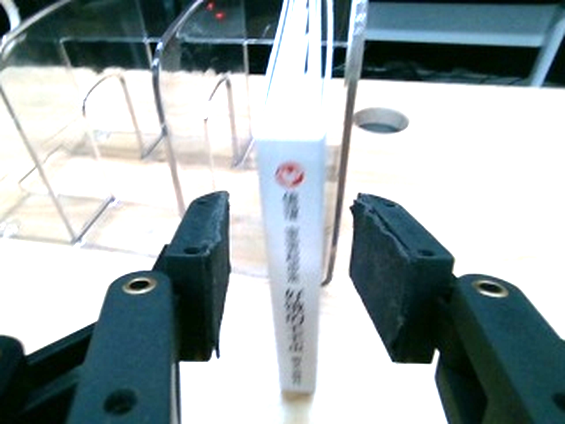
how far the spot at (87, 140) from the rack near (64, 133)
20 millimetres.

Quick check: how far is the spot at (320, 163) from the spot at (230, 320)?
134 millimetres.

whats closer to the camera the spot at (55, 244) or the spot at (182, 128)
The spot at (182, 128).

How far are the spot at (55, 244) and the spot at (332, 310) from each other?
184 millimetres.

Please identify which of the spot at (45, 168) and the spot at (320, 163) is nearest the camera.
The spot at (320, 163).

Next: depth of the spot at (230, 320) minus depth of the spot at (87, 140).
-31 millimetres.

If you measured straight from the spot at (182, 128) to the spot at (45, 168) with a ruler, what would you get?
84 millimetres.

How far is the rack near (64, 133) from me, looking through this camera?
213 millimetres.

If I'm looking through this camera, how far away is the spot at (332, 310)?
205 millimetres.

